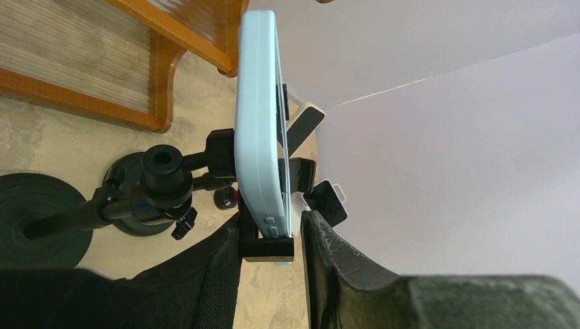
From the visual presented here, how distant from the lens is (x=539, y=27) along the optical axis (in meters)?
0.678

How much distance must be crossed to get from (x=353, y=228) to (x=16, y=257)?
779 mm

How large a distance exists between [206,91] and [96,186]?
0.860 feet

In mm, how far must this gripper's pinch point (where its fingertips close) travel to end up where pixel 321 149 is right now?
865

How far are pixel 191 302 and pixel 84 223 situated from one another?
0.632 ft

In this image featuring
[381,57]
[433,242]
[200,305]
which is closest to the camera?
[200,305]

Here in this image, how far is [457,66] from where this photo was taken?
0.812m

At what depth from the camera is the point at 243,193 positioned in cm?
8.8

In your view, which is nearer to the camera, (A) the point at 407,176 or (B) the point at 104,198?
(B) the point at 104,198

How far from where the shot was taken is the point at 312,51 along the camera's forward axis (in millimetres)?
681

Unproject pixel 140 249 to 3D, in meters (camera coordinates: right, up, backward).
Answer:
(-0.198, -0.105, -0.376)

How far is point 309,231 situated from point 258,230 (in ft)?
0.071

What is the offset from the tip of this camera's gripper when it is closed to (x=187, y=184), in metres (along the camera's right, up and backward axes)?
(-0.049, 0.016, -0.009)

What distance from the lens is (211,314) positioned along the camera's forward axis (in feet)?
0.273

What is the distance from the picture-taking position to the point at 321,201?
27.08 inches

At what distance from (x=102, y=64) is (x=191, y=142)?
0.163m

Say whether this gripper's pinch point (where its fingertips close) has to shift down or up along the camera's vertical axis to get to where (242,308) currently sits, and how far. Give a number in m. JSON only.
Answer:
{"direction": "down", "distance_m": 0.227}

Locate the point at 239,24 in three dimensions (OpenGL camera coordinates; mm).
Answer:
(-68, 174, -357)

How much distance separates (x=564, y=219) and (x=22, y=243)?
0.952 metres

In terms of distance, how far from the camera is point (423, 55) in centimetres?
74.6

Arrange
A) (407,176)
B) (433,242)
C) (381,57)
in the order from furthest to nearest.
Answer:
(407,176)
(433,242)
(381,57)

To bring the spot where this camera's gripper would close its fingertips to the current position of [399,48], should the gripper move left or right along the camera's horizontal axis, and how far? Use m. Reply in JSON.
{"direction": "right", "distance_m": 0.263}

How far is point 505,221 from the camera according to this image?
718 mm

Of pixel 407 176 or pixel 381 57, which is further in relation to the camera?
pixel 407 176

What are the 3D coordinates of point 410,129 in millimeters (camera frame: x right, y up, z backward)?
(345, 113, -868)

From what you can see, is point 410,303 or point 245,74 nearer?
point 410,303

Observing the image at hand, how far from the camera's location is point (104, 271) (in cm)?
33.4
